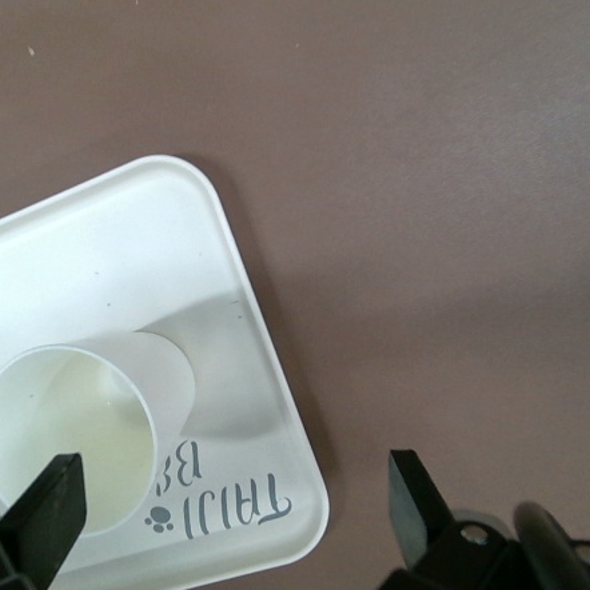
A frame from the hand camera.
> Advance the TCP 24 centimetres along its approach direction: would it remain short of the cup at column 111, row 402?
no
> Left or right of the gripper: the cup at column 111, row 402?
Left, judging by the image.
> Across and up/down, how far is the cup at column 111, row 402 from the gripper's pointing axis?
The in-plane displacement from the gripper axis to the cup at column 111, row 402 amounts to 75 millimetres left and 25 millimetres down.
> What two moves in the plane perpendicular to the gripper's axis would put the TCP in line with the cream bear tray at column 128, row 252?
It's 64 millimetres left and 56 millimetres up in the gripper's frame.
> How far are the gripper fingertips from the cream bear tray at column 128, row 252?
roughly 148 millimetres
